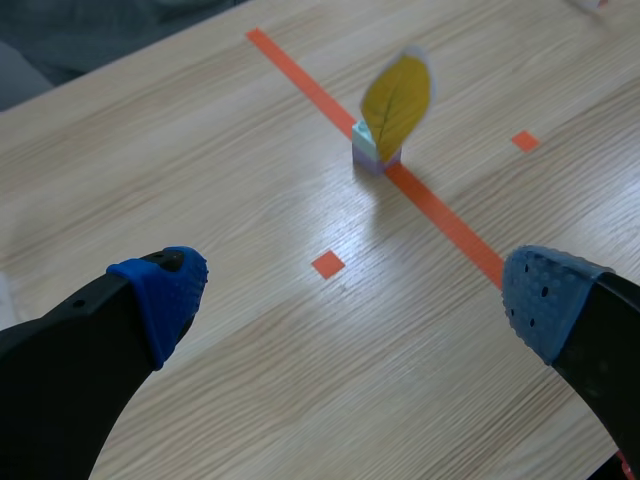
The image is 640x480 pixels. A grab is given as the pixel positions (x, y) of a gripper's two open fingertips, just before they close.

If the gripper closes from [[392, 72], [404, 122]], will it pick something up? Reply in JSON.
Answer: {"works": true}

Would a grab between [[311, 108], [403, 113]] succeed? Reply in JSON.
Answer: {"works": false, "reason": "slips"}

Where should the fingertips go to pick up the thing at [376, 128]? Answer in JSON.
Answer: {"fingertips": [[348, 91], [439, 100]]}

